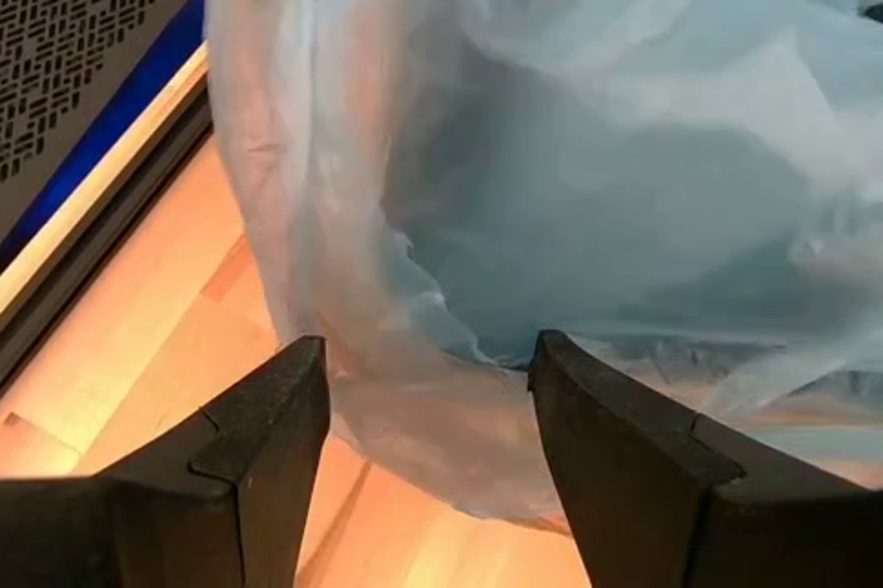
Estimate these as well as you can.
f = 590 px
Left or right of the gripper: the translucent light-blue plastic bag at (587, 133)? The translucent light-blue plastic bag at (587, 133)? right.
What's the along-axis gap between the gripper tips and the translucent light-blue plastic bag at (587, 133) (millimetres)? Looks like 11 mm.
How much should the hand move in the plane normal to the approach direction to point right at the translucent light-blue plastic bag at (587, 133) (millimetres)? Move 26 mm right and 42 mm up.
